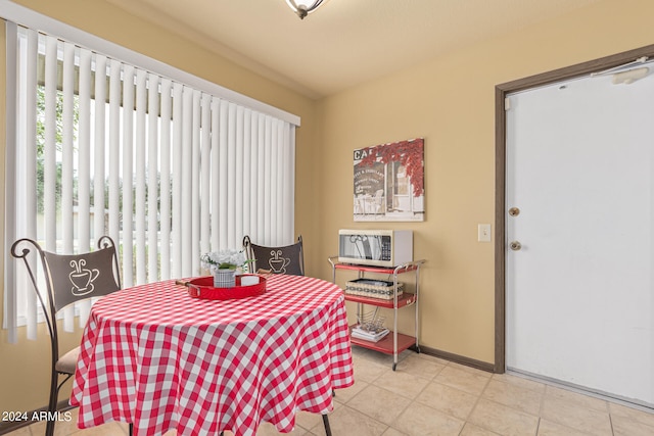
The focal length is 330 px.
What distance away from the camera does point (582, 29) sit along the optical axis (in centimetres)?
211

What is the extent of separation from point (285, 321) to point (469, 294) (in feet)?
6.28

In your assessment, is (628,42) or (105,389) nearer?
(105,389)

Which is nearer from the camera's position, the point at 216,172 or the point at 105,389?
the point at 105,389

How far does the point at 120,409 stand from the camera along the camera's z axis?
111cm

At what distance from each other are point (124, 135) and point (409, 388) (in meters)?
2.49

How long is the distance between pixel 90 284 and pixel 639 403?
3.25m

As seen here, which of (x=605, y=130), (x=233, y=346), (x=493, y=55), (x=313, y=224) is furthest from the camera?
(x=313, y=224)

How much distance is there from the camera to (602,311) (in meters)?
2.08

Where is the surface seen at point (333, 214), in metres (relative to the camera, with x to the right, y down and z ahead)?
(0.07, -0.03, 3.44)

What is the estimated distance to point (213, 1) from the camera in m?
2.05

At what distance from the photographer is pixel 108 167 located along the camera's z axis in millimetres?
2020

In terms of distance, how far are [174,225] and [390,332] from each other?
6.65 feet

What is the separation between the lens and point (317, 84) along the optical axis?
3.27 metres

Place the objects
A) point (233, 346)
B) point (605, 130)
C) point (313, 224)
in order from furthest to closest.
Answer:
point (313, 224) > point (605, 130) > point (233, 346)

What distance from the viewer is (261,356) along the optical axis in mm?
1078

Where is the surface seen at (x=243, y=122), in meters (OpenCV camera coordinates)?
(-0.71, -0.82, 2.81)

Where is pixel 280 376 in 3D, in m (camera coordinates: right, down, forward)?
(-0.16, 0.54, 1.12)

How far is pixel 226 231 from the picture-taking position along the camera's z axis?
8.71 ft

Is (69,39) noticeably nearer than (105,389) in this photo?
No

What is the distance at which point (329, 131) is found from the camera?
3500 mm

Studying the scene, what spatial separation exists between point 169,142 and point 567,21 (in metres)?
2.80

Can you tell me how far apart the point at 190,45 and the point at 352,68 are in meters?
1.34
